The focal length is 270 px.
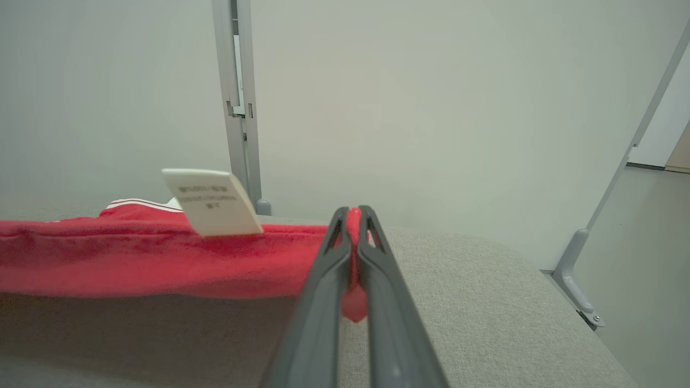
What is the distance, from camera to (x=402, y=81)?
615 mm

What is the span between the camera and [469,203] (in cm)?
73.6

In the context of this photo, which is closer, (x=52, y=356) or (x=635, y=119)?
(x=52, y=356)

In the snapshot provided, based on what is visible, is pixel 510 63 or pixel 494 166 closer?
pixel 510 63

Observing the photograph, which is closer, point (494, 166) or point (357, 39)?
point (357, 39)

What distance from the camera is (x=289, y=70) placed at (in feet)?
2.021

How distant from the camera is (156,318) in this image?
0.825ft

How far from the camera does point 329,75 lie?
0.617 meters

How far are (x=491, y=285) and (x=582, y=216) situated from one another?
637mm

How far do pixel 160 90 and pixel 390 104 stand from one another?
1.854ft

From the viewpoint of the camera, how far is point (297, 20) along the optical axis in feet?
1.881

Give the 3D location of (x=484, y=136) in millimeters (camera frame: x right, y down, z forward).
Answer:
(351, -142, 659)

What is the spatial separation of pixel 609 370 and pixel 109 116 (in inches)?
41.17

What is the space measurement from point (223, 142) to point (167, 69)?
20.8 centimetres

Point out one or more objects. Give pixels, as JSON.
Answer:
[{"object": "small white tag", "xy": [213, 201]}]

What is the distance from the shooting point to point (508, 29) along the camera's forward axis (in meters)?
0.562

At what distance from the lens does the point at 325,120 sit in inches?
25.97

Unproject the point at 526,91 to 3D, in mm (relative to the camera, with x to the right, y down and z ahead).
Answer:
(427, -238, 612)
